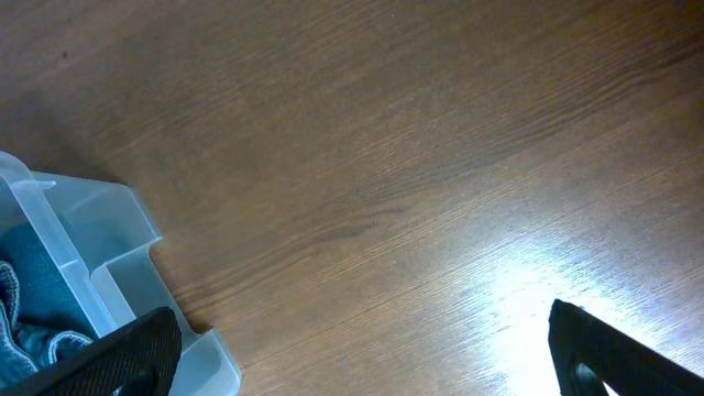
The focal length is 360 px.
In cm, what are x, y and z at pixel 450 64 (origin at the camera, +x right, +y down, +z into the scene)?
(9.9, -12.9, 34.6)

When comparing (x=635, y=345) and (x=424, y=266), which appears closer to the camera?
(x=635, y=345)

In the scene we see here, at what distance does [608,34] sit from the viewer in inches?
13.57

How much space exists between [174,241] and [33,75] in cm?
21.4

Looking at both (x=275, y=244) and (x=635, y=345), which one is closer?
(x=635, y=345)

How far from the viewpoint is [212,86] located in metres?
0.348

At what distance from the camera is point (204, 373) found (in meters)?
0.331

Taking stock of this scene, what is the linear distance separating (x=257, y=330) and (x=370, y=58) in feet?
0.954

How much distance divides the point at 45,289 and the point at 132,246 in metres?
0.121

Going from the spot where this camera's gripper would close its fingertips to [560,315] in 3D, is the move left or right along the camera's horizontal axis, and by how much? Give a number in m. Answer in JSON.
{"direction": "right", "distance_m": 0.053}

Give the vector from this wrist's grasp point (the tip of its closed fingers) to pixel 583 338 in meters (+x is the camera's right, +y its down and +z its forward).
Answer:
(0.053, -0.003, -0.016)

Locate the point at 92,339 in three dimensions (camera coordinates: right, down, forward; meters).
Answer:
(-0.254, 0.142, 0.350)

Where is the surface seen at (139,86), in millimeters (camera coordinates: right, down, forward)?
(-206, -109, 349)

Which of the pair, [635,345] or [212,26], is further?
[212,26]

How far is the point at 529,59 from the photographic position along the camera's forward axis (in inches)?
13.62

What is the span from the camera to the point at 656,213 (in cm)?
35.1

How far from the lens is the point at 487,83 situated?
0.347m

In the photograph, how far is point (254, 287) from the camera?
0.355m

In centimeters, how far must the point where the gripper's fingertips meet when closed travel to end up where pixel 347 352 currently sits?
28.9

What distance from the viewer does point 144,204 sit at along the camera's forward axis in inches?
13.88

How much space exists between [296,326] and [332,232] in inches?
3.97

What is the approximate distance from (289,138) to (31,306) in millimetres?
308

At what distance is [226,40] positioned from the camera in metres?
0.347

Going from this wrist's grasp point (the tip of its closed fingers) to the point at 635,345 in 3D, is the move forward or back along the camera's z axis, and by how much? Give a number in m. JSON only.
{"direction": "back", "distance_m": 0.025}

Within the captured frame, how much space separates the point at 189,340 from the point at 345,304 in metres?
0.155
